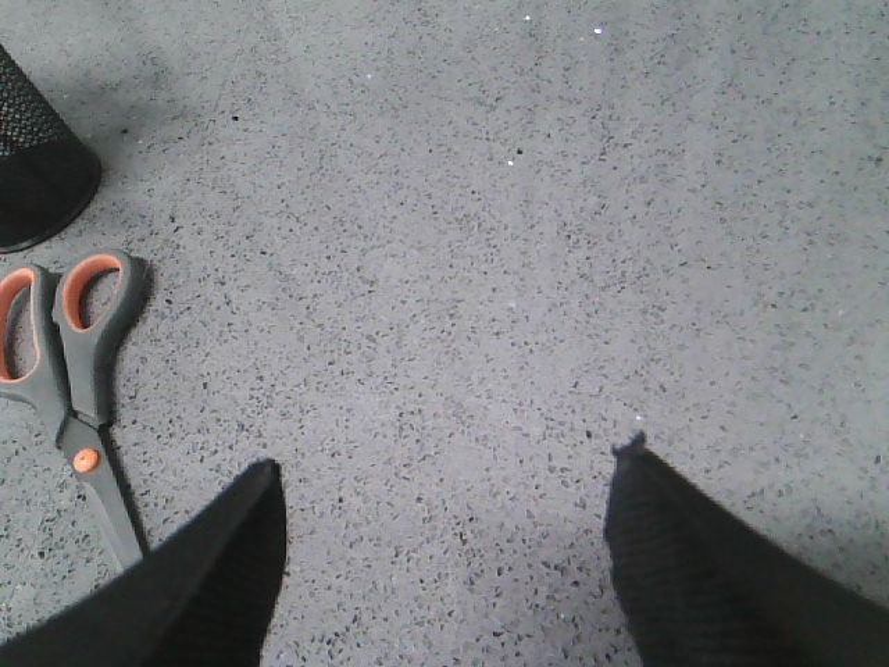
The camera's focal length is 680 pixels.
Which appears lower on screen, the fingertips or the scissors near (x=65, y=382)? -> the fingertips
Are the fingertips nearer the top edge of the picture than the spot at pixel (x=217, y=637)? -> yes
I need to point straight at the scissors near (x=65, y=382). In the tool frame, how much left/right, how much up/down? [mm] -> 167 millimeters left, 62 millimeters down
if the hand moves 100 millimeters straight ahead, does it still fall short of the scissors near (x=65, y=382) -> yes
